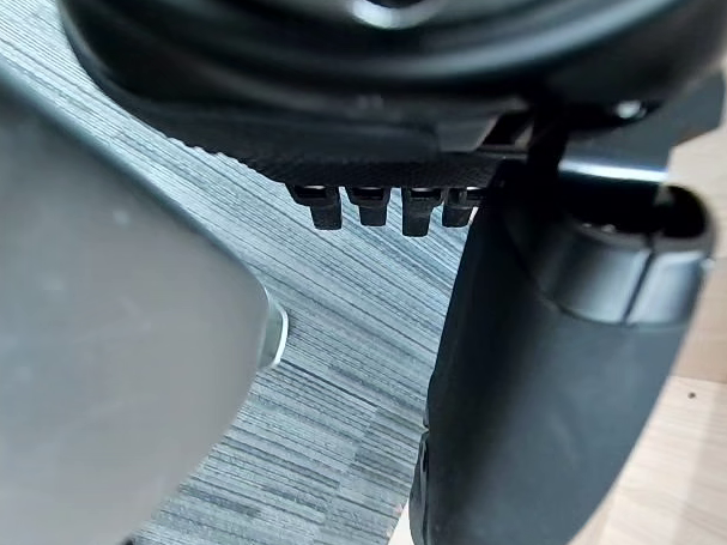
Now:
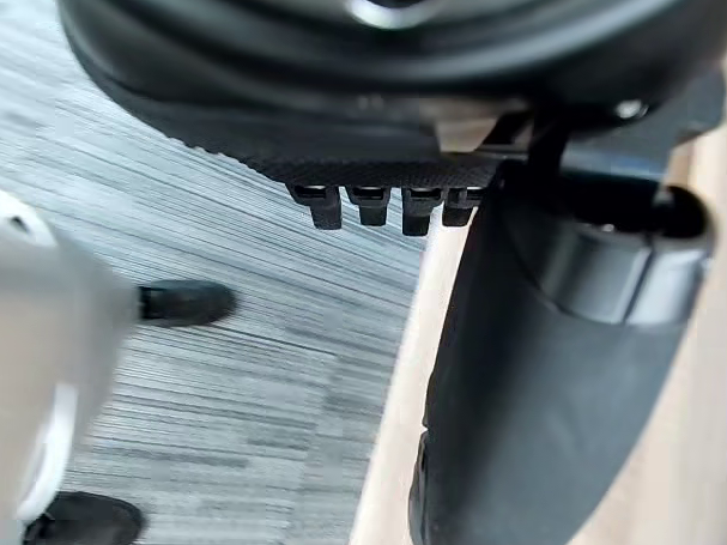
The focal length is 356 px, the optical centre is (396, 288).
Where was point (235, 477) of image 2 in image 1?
[240, 526]
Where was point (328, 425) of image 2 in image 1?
[352, 488]
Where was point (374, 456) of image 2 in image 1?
[394, 534]
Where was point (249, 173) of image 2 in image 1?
hidden
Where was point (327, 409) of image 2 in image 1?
[354, 467]
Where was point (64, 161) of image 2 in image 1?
[155, 151]
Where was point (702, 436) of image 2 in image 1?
out of view
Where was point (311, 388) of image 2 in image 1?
[342, 439]
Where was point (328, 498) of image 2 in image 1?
out of view
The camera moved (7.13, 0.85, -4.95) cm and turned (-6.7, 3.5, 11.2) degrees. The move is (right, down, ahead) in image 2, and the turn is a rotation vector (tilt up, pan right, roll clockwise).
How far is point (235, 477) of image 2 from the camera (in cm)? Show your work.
In image 1: (240, 526)
Lens distortion: small
With the camera's turn undone = (240, 526) rotated by (6.7, -3.5, -11.2) degrees = (269, 501)
Shift in x = 269 - 235 = 34 px
Pixels from centre = 269 - 396 = -127 px
Depth = (focal length × move right - pixels from centre × move ahead) / shift = (356 × 7.13 - (-127) × (-4.95)) / 34 = (2538.28 - 628.65) / 34 = 1909.63 / 34 = 56.2 cm
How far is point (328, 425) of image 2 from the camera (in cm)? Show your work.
In image 1: (352, 488)
Lens distortion: small
With the camera's turn undone = (352, 488) rotated by (6.7, -3.5, -11.2) degrees = (367, 444)
Shift in x = 367 - 328 = 39 px
Pixels from centre = 367 - 396 = -29 px
Depth = (focal length × move right - pixels from centre × move ahead) / shift = (356 × 7.13 - (-29) × (-4.95)) / 39 = (2538.28 - 143.55) / 39 = 2394.73 / 39 = 61.4 cm
